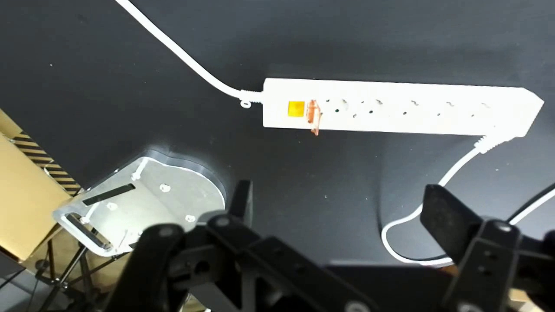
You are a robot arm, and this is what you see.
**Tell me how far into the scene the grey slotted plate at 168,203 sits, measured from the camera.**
About 49.4 cm

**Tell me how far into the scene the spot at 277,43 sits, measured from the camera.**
About 36.8 cm

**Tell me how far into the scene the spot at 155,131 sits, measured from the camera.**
About 44.0 cm

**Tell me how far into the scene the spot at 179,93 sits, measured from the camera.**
About 40.6 cm

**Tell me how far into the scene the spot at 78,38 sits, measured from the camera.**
About 36.7 cm

